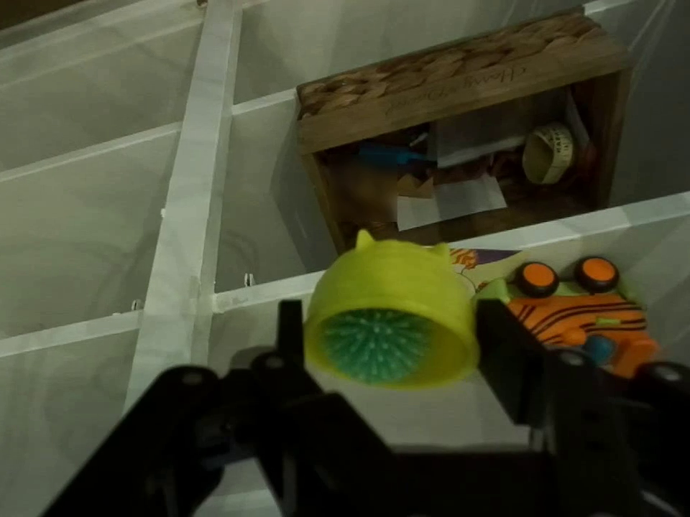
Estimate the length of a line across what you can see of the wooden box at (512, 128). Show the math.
Real size ≈ 29.4 cm
Opposite edges: (313, 182), (626, 98)
Size in pixels = sqrt((626 - 313)^2 + (182 - 98)^2) = 324 px
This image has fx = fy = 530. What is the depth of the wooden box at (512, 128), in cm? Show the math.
Depth = focal length * real size / size in pixels = 530 * 29.4 / 324 = 48.1 cm
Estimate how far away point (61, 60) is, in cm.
87.3
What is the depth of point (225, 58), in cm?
65.8
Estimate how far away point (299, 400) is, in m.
0.103
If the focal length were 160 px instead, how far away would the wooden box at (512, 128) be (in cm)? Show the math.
Depth = focal length * real size / size in pixels = 160 * 29.4 / 324 = 14.5 cm
